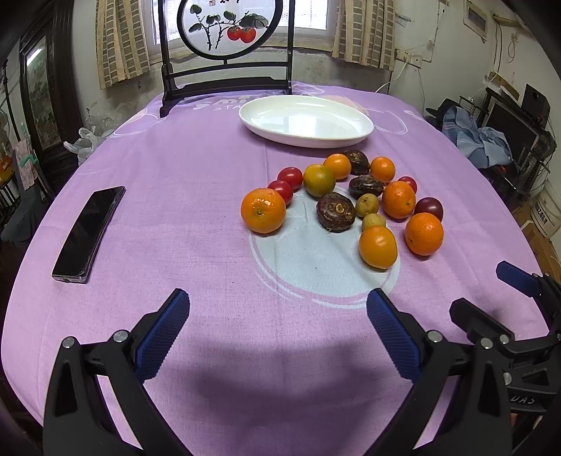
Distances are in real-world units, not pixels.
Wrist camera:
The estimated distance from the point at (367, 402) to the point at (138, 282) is two hundred twenty-two millimetres.
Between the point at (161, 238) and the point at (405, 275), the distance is two hundred fifty-two millimetres.
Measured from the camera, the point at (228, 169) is two hundred eighty-one millimetres away.
